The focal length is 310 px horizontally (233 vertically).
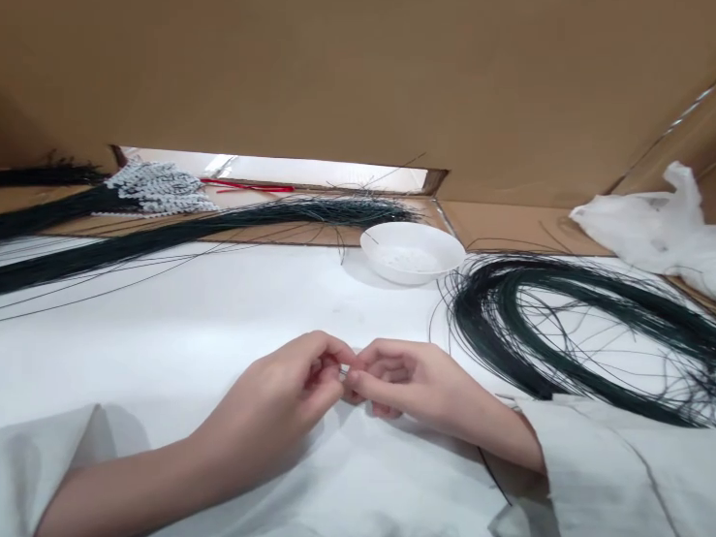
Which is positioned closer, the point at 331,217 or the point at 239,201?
the point at 331,217

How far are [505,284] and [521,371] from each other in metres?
0.135

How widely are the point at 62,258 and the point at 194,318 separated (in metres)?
0.174

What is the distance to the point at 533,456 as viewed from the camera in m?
0.166

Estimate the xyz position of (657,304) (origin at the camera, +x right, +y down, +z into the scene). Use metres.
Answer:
(0.361, 0.057, 0.356)

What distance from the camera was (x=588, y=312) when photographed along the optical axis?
1.085ft

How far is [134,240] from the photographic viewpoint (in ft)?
1.164

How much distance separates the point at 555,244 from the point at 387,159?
307mm

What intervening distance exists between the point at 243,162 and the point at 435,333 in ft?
1.764

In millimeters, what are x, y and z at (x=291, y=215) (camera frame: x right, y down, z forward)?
(-90, -97, 422)

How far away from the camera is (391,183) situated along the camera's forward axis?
0.585 metres

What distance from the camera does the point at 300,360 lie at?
18.3 cm

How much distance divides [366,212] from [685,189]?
1.312 ft

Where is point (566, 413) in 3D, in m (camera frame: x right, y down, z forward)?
(0.135, 0.125, 0.191)

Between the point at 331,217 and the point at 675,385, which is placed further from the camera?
the point at 331,217

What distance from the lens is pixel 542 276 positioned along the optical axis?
0.380m

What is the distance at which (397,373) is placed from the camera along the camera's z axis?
23.2 cm

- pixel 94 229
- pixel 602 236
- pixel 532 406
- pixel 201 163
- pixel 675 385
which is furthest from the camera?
pixel 201 163

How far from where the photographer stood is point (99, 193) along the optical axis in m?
0.391

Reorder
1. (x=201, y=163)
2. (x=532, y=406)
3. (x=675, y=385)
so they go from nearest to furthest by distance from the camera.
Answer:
(x=532, y=406) → (x=675, y=385) → (x=201, y=163)

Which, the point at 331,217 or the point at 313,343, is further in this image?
the point at 331,217

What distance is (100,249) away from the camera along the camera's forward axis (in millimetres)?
339

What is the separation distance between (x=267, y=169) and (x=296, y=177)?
0.224 ft
